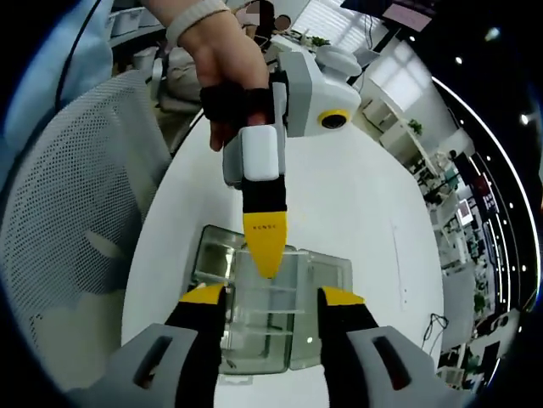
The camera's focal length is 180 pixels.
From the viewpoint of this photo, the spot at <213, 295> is 3.3 inches away.
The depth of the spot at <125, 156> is 6.7 inches.
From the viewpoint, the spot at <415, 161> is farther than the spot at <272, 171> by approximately 114.4 inches.
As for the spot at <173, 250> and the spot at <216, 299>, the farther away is the spot at <173, 250>.
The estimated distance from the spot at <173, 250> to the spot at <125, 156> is 5.5 inches.
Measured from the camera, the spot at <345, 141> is 21.4 inches away.
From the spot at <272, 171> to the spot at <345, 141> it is 21.6 inches.
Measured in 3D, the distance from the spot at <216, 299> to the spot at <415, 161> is 177.9 inches.
